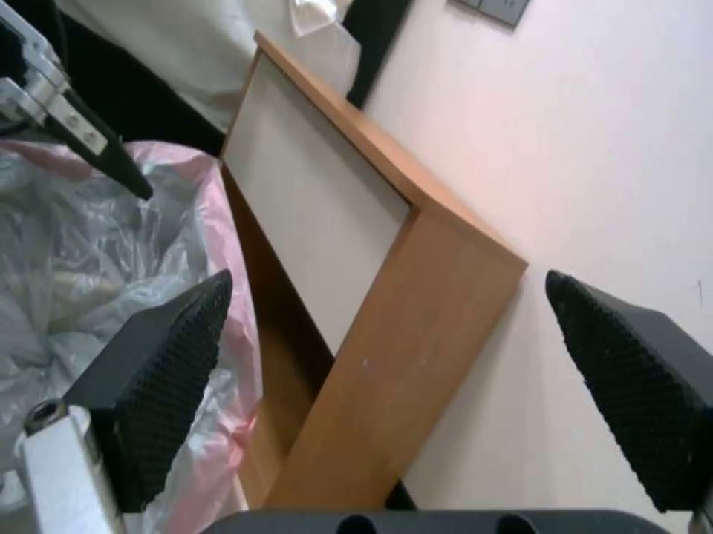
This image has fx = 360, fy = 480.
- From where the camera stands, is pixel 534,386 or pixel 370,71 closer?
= pixel 534,386
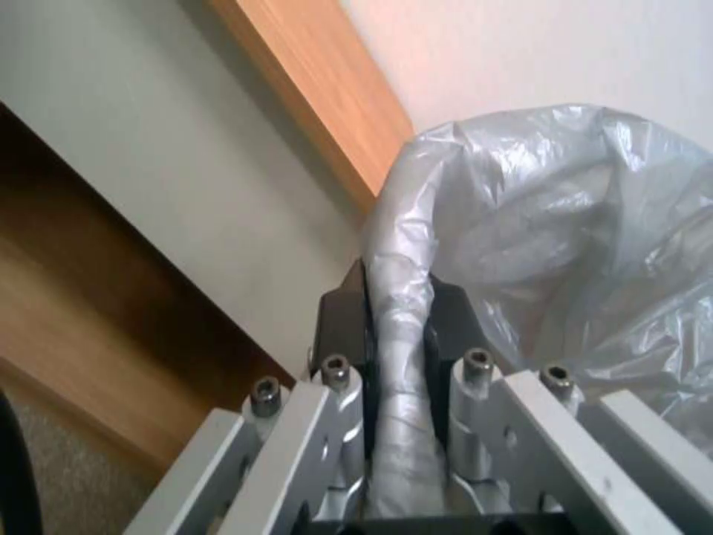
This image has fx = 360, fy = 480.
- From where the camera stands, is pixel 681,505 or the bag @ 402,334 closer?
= pixel 681,505
